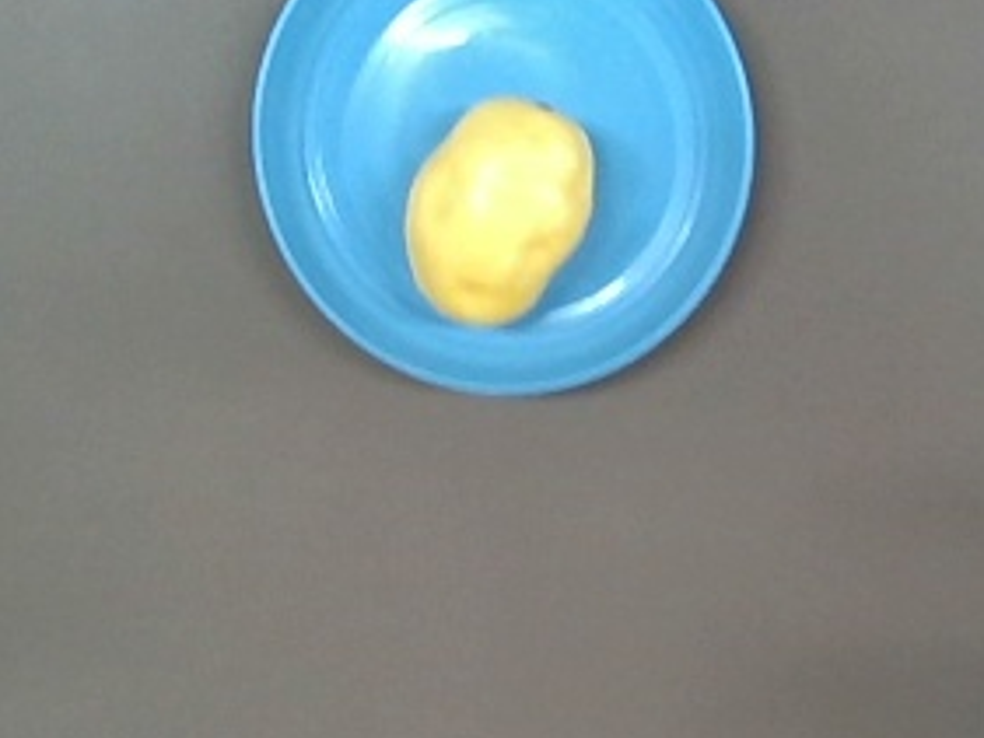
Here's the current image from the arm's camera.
**Question:** Does a rightward nudge carry the plate located at 330,61 toward the centre or away from the centre of the image?
a) toward the centre
b) away from the centre
**Answer:** a

**Question:** The plate located at 330,61 is bigger than the potato in real life: true or false?
a) false
b) true
**Answer:** b

**Question:** Photographed from the same distance, which would take up more pixels in the image, the potato or the plate located at 330,61?
a) the plate
b) the potato
**Answer:** a

